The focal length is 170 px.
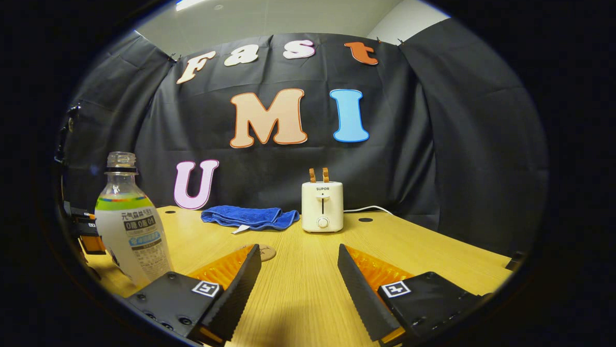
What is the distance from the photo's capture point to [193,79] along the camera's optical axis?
2.139ft

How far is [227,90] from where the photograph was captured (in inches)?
25.35

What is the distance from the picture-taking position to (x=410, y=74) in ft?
1.895

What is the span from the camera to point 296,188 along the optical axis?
2.164 feet

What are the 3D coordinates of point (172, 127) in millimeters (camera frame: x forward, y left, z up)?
(660, 757, 297)

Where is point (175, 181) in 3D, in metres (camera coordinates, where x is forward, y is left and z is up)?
(0.688, 0.720, -0.043)

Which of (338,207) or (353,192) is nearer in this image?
(338,207)

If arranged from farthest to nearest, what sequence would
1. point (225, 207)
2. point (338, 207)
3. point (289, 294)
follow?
point (225, 207), point (338, 207), point (289, 294)

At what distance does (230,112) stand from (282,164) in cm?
37.2

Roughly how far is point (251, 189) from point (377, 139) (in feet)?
1.908

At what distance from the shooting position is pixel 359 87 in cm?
63.0

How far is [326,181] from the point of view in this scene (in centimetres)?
50.5

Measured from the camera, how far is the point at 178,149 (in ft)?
2.205

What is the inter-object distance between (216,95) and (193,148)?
0.325m

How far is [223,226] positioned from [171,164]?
0.570 m

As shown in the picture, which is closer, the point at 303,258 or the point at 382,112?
the point at 303,258

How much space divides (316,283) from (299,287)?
1.09 inches

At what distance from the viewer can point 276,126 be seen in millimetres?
646

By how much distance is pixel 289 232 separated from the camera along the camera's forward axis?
46.4 centimetres

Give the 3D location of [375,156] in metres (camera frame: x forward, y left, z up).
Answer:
(0.639, -0.276, 0.079)

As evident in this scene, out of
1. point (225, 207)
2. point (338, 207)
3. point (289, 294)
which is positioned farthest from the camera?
point (225, 207)
